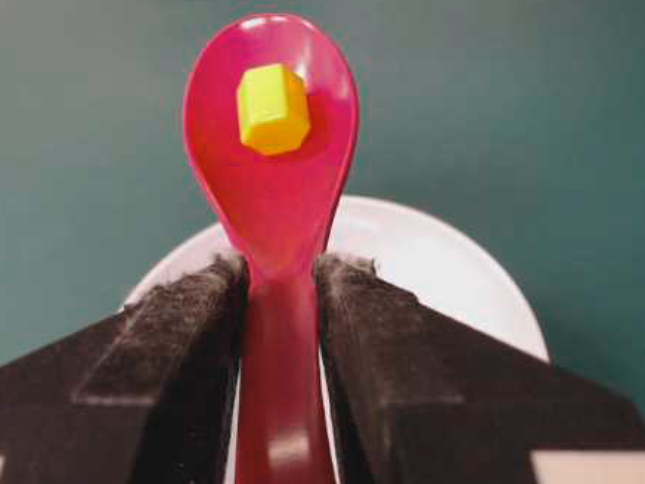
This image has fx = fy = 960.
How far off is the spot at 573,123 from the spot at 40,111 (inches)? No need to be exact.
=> That's roughly 10 inches.
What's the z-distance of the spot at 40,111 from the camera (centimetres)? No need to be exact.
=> 48 centimetres, roughly.
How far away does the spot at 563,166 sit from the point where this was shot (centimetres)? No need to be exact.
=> It's roughly 43 centimetres from the lens.
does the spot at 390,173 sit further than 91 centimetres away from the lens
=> No
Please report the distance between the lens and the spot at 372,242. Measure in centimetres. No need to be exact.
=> Maybe 36 centimetres.
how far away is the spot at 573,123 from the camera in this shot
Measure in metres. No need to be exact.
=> The spot at 573,123 sits about 0.44 metres away.
